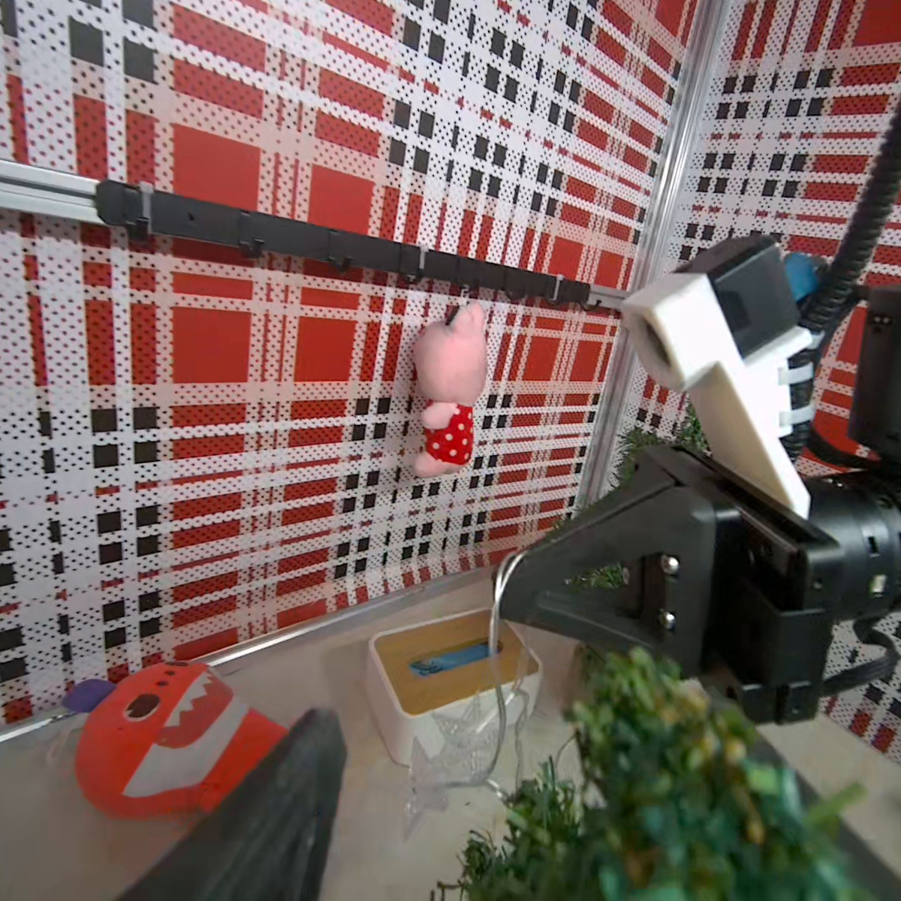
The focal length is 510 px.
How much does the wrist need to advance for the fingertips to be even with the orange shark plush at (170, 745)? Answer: around 0.192 m
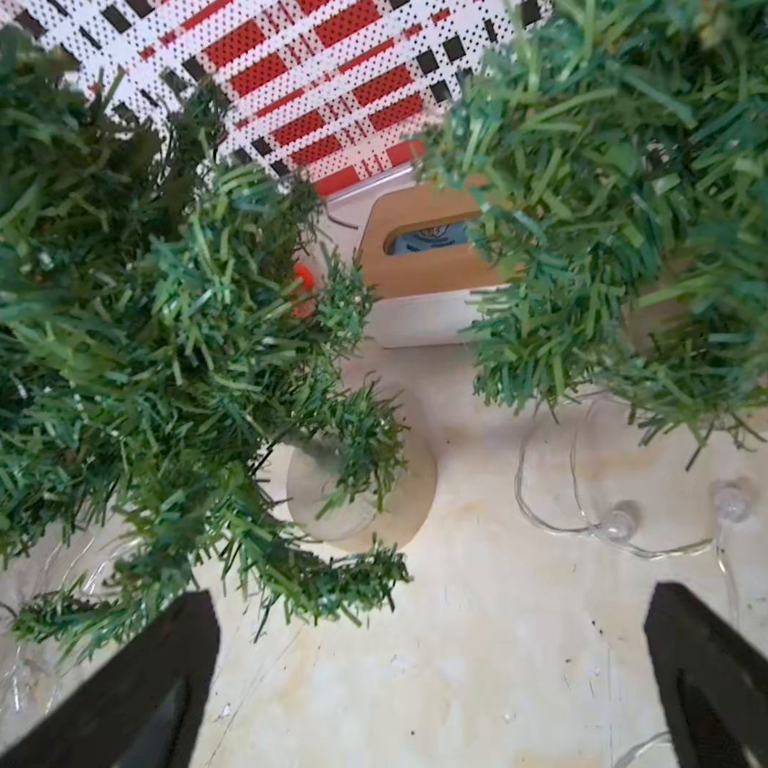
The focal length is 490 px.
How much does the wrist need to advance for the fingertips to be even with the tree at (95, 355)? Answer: around 0.062 m
